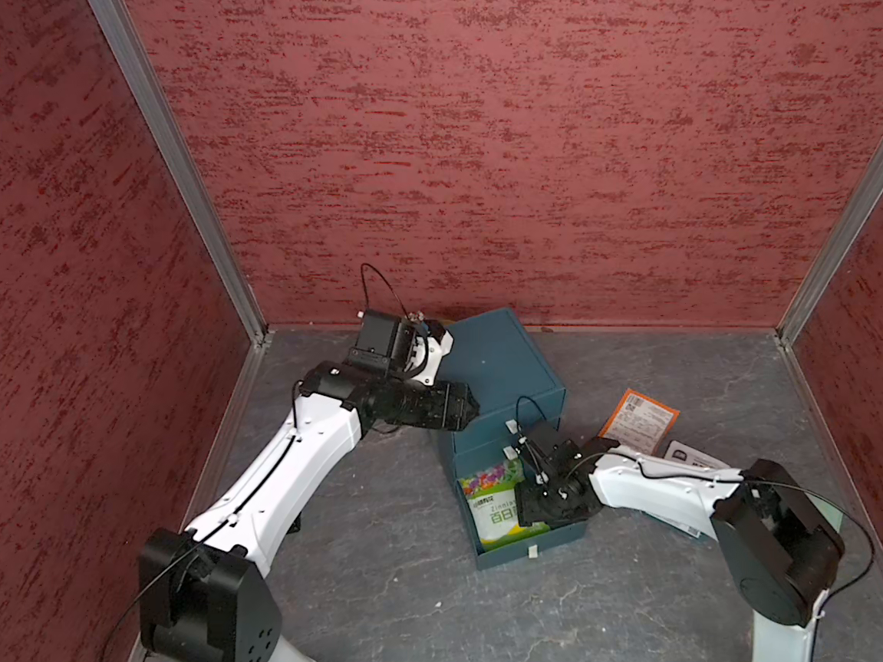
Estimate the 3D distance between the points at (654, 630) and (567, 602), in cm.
13.6
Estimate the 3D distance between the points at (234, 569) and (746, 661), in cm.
73.5
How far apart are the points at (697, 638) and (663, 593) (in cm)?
7.7
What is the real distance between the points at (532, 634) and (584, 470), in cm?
32.7
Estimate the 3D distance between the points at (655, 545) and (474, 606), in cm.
31.5
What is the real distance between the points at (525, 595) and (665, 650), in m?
0.22
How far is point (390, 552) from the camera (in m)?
0.92
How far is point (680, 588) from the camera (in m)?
0.88
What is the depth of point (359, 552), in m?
0.91
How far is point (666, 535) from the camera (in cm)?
93.4
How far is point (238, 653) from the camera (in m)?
0.43
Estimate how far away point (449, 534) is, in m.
0.94
